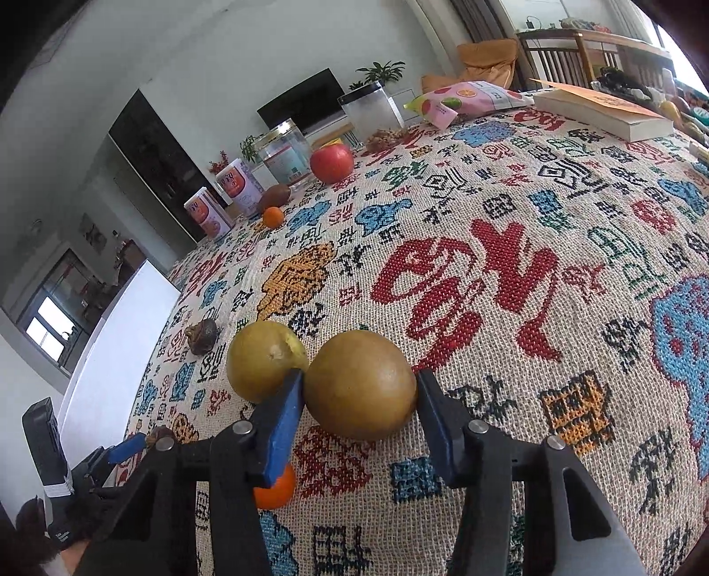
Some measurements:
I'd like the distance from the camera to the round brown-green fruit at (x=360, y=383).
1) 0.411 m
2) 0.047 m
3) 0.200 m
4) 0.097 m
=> 4)
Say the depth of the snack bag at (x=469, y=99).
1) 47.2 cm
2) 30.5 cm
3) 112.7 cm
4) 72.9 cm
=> 2)
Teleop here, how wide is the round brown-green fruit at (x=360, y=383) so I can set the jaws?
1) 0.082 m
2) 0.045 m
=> 2)
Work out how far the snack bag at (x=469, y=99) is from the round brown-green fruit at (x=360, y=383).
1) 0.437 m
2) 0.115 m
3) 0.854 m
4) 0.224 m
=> 1)
